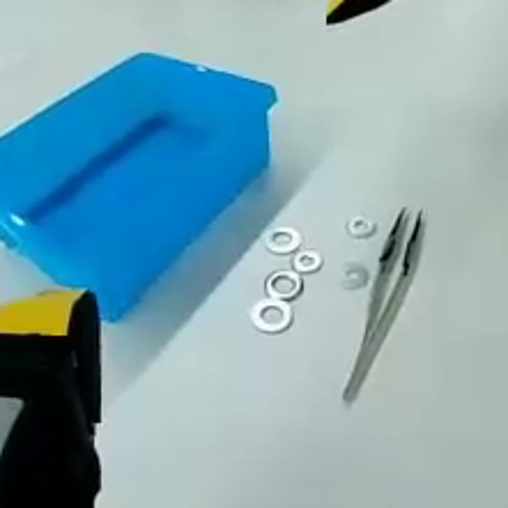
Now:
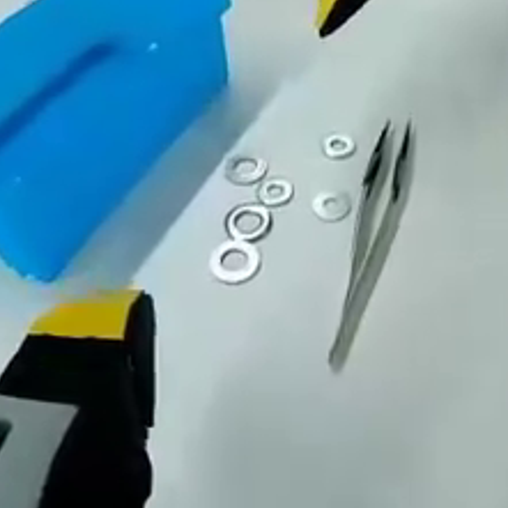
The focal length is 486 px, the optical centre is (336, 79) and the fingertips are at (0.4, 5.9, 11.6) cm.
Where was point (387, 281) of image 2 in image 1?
[393, 339]
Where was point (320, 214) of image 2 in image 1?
[343, 283]
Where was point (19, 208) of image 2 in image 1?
[84, 255]
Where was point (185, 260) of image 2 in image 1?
[230, 312]
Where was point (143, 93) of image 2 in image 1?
[196, 167]
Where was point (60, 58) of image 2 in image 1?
[121, 127]
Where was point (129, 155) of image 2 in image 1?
[187, 223]
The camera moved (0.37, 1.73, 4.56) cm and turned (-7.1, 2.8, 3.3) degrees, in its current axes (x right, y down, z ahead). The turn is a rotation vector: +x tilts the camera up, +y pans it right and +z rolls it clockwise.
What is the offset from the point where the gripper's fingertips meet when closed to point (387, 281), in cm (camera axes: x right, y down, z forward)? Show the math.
Match in image 1: (393, 339)
Lens distortion: too large to triangulate
Depth ≈ 16.6 cm
Right of the camera ≈ 1.9 cm
Down from the camera ≈ 7.4 cm
Offset = (right, down, depth) - fingertips = (1.9, 7.4, 16.6) - (0.4, 5.9, 11.6) = (1.5, 1.5, 5.0) cm
Between the fingers? no
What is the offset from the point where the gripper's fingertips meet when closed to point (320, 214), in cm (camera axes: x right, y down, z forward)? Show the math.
Match in image 1: (343, 283)
Lens distortion: too large to triangulate
Depth ≈ 19.2 cm
Right of the camera ≈ -0.6 cm
Down from the camera ≈ 5.5 cm
Offset = (right, down, depth) - fingertips = (-0.6, 5.5, 19.2) - (0.4, 5.9, 11.6) = (-1.0, -0.4, 7.6) cm
Between the fingers? no
